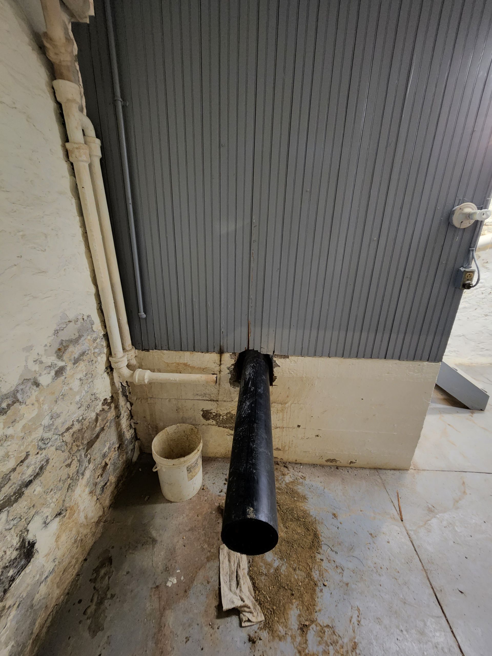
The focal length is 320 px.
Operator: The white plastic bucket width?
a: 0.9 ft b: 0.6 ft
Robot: a
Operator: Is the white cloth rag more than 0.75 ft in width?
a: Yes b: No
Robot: b
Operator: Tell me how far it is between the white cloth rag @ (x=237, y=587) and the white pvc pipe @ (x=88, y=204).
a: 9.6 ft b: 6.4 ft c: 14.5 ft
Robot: b
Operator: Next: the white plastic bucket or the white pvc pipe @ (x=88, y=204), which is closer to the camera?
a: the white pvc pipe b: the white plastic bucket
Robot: a
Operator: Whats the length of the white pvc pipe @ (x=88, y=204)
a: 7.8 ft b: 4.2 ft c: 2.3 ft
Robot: b
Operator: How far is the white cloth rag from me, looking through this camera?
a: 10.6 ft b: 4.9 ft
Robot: b
